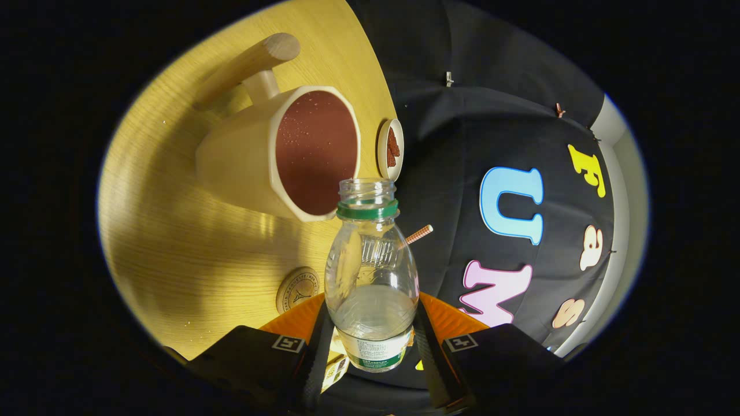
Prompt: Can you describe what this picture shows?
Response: A gripper holds a clear open bottle with some liquid in it near a large cream-colored container with a handle, with colorful letters on a black cloth to the right.

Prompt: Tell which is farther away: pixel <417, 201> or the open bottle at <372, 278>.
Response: pixel <417, 201>

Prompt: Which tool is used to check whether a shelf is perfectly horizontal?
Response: A spirit level

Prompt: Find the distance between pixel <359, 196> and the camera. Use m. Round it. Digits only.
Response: 0.09

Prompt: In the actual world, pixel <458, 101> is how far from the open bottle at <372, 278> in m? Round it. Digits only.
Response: 0.97

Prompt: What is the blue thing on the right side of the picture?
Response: It is a large letter U.

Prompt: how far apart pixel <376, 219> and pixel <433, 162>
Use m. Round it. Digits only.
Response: 0.67

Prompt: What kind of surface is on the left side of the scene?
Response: A light wood-grain surface

